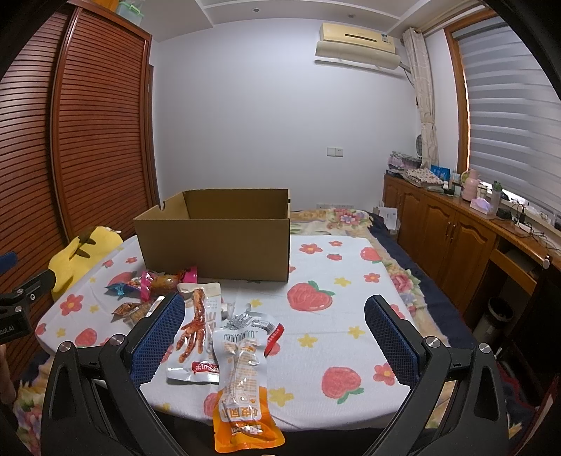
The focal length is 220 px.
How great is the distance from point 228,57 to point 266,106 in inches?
27.90

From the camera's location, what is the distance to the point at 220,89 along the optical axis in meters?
1.790

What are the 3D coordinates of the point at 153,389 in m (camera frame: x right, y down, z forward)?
(-0.144, 0.186, 0.175)

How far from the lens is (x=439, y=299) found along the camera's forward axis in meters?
0.637

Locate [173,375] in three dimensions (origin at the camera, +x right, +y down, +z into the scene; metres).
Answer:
(-0.123, 0.173, 0.198)

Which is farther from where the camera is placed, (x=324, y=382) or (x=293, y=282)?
(x=293, y=282)

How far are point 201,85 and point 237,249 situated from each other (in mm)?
2199

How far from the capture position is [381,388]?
7.08 inches

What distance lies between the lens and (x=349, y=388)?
0.189 m

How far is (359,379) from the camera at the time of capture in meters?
0.199

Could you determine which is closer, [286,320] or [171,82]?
[286,320]

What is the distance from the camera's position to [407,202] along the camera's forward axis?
5.456 ft

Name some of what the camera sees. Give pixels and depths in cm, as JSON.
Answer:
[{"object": "chicken-foot packet", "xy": [196, 333], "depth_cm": 24.8}, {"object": "orange packet", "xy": [242, 393], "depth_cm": 17.5}, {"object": "flowered bed cover", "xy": [347, 218], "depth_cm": 142.0}]

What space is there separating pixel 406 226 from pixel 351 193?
0.729m

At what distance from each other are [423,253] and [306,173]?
53.67 inches

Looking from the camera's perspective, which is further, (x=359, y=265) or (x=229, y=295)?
(x=359, y=265)

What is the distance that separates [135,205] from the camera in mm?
1089

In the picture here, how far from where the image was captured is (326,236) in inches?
22.73
